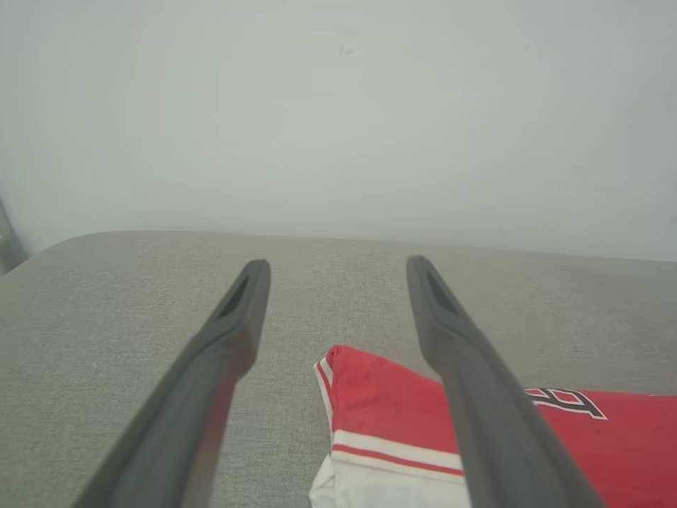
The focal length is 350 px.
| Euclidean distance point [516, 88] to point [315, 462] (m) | 0.642 |
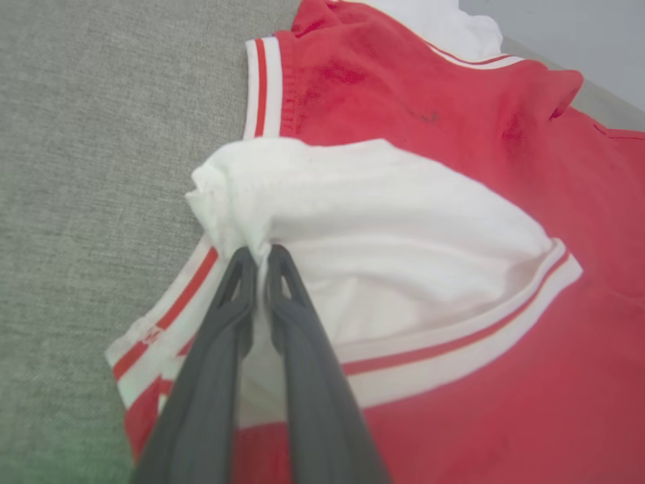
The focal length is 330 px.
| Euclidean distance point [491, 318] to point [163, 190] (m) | 0.133 |
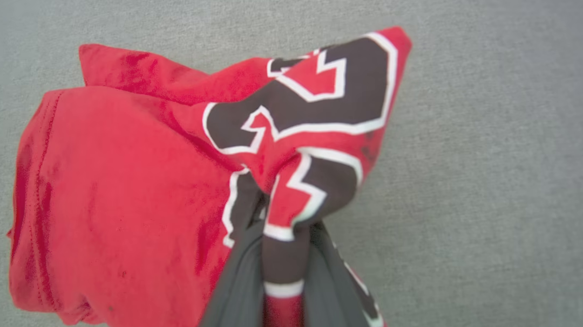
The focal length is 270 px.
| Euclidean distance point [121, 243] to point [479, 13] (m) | 0.275 |
